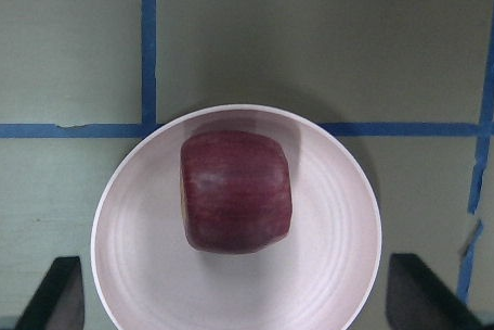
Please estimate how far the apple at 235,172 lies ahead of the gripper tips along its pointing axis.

Roughly 0.13 m

